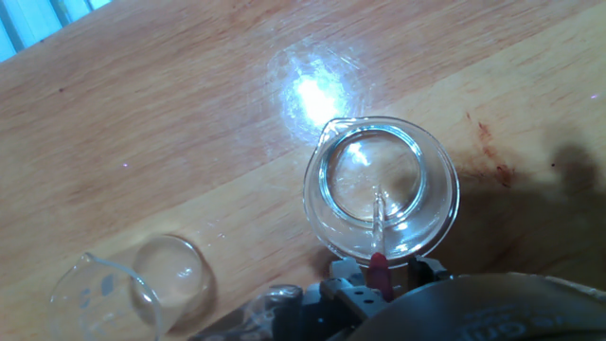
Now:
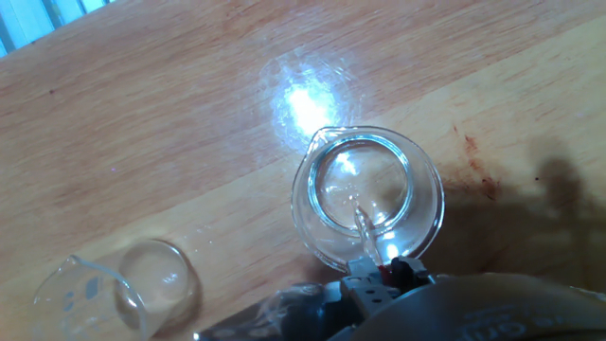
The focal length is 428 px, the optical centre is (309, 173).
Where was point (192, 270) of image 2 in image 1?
[206, 264]
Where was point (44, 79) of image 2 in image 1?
[54, 77]
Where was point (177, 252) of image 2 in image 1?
[190, 247]
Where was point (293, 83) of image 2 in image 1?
[301, 74]
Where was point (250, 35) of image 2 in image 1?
[257, 27]
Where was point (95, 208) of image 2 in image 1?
[108, 205]
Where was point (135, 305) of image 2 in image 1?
[151, 300]
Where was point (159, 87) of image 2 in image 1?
[168, 82]
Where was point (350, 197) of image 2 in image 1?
[363, 188]
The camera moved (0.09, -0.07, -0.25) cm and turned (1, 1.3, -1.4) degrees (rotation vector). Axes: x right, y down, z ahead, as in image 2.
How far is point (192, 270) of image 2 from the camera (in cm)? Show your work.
Same point in image 1: (206, 264)
Lens distortion: small
Without the rotation = (206, 264) rotated by (-1, -1.3, 1.4) degrees = (193, 270)
Parallax in x = 193 - 192 = 1 px, too small to triangulate
Depth by eye ~ 34.1 cm
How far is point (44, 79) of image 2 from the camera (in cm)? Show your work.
Same point in image 1: (54, 77)
Lens distortion: small
Without the rotation = (54, 77) rotated by (-1, -1.3, 1.4) degrees = (44, 77)
Parallax in y = 77 - 79 = -2 px, too small to triangulate
Depth by eye ~ 34.0 cm
